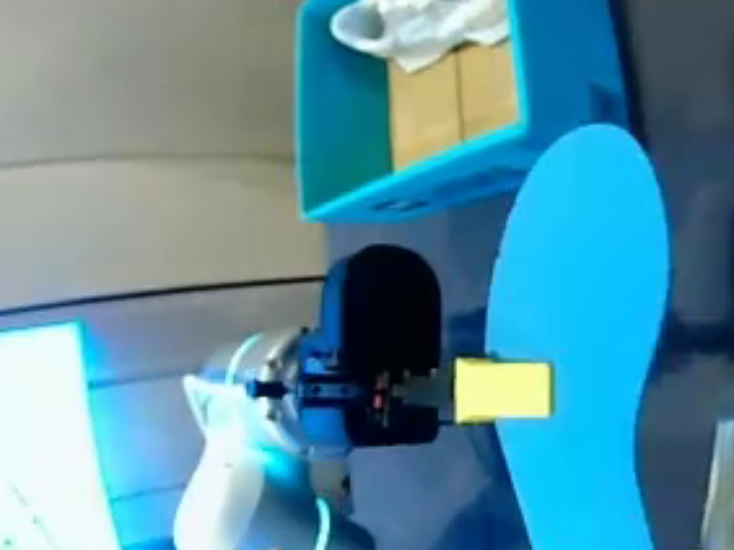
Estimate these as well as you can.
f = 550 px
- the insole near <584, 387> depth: 19.2 centimeters
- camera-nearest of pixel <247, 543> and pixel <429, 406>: pixel <429, 406>
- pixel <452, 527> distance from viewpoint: 67.2 centimeters
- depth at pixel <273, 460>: 40.5 centimeters
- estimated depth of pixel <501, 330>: 23.5 centimeters
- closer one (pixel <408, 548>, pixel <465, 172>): pixel <465, 172>
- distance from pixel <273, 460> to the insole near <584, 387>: 28.4 centimeters
